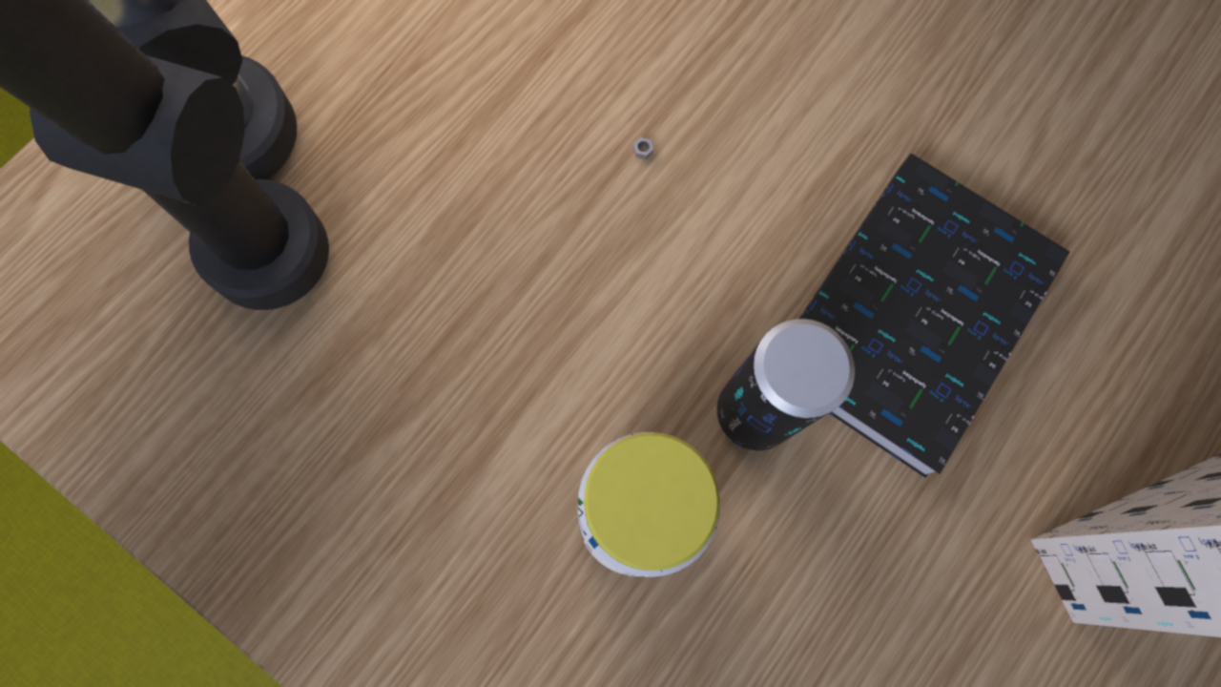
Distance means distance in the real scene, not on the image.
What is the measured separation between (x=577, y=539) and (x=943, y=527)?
0.239 meters

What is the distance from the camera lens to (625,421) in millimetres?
573

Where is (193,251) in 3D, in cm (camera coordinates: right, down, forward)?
(-26.8, -5.9, 55.6)

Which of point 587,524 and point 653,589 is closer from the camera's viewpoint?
point 587,524

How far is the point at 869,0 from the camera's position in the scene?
2.180 feet

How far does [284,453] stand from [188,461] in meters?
0.061

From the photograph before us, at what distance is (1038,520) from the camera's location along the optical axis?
1.860 feet

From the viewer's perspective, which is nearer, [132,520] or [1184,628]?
[1184,628]

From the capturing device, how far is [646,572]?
0.453 m

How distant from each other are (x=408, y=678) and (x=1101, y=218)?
57.0 centimetres

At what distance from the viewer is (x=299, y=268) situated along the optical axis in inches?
21.92

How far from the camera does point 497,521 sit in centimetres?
55.3

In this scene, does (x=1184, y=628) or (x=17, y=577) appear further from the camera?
(x=17, y=577)

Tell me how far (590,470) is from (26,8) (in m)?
0.305

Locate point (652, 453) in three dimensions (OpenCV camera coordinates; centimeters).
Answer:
(2.2, 5.7, 45.1)

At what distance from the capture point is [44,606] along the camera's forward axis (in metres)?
1.393

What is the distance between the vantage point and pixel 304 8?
64.4cm

